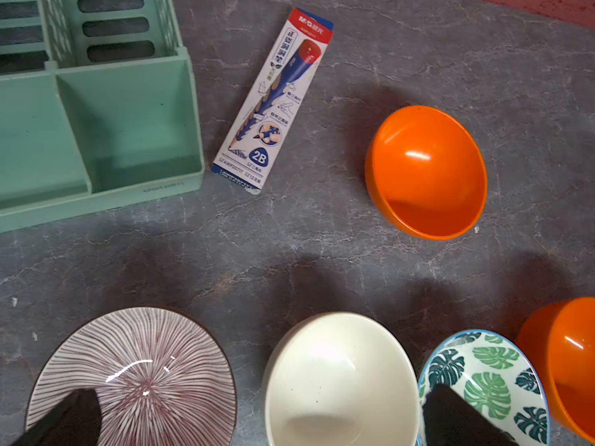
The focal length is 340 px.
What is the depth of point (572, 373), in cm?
32.7
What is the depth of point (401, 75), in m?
0.37
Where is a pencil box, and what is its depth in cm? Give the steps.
Position in the image: (275, 94)
Edges: (251, 88), (298, 110)
Span in pixels = √((298 - 251)² + (110 - 88)²) = 52 px
True span ≈ 4.7 cm
Distance from the camera = focal length × true span / span in pixels = 340 × 4.7 / 52 = 30.7 cm
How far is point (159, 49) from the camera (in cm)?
31.2
